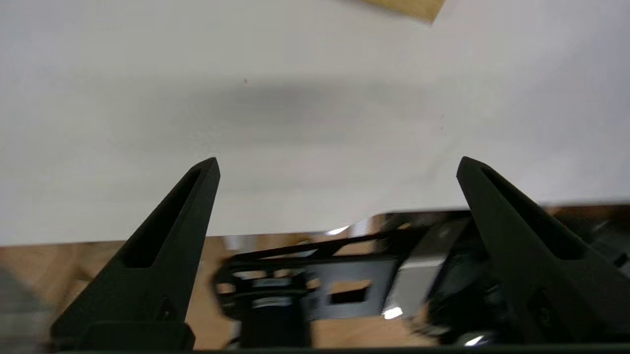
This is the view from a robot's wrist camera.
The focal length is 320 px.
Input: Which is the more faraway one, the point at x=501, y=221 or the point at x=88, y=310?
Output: the point at x=501, y=221
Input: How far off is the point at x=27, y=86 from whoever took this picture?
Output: 21.5 centimeters
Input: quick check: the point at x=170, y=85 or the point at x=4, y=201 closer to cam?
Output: the point at x=170, y=85
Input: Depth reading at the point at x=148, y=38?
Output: 20.1 centimeters
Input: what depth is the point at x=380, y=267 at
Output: 40.2 centimeters
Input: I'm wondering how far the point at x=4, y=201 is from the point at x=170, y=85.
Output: 19.8 centimeters
